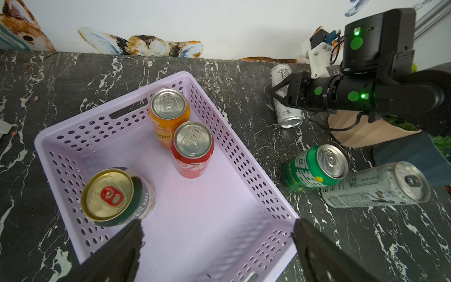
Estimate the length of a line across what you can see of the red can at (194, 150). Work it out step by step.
Actual size ≈ 5.9 cm
Edges: (171, 141), (210, 157)
Size in pixels = √((210 − 171)² + (157 − 141)²) = 42 px
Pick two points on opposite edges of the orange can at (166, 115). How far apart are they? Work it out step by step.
Actual size ≈ 5.2 cm
Edges: (149, 106), (180, 124)
Size in pixels = √((180 − 149)² + (124 − 106)²) = 36 px
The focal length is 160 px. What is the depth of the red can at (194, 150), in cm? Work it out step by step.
Distance = focal length × actual size ÷ size in pixels = 160 × 5.9 ÷ 42 = 22.5 cm
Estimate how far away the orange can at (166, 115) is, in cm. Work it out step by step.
Distance = focal length × actual size ÷ size in pixels = 160 × 5.2 ÷ 36 = 23.1 cm
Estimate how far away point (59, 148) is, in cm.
24.8
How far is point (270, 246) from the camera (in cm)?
25.2
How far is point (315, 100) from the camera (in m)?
0.303
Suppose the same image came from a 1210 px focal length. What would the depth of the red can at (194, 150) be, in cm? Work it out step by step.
Distance = focal length × actual size ÷ size in pixels = 1210 × 5.9 ÷ 42 = 170.0 cm
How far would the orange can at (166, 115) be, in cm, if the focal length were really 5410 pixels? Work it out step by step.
Distance = focal length × actual size ÷ size in pixels = 5410 × 5.2 ÷ 36 = 781.4 cm
